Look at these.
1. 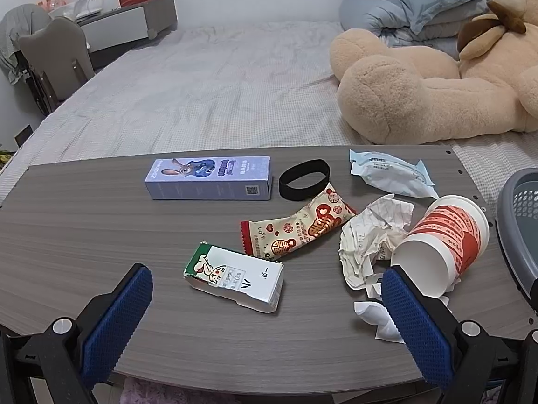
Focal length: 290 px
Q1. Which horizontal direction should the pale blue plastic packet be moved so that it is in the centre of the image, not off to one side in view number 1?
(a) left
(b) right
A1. (a)

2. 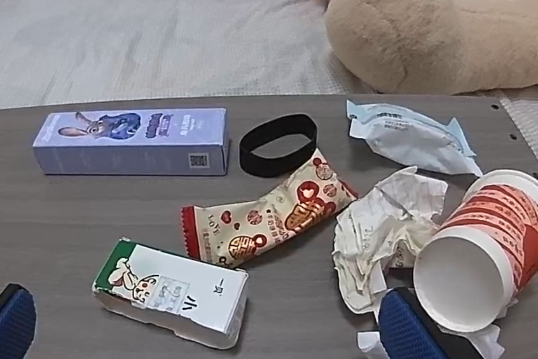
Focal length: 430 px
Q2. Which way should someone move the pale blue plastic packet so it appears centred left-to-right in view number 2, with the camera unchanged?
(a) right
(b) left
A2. (b)

